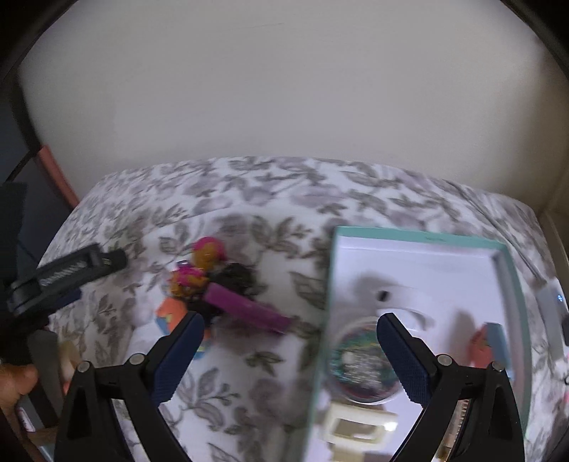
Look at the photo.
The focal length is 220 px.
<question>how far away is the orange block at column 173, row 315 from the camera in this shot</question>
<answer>0.196 m.</answer>
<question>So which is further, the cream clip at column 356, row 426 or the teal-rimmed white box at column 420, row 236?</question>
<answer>The teal-rimmed white box.</answer>
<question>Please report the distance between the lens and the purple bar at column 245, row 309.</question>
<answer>0.189 m.</answer>
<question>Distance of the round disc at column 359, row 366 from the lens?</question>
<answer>0.141 m.</answer>
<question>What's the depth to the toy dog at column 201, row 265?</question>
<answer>0.225 m.</answer>
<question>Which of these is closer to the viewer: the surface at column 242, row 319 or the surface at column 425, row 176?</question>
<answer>The surface at column 242, row 319.</answer>
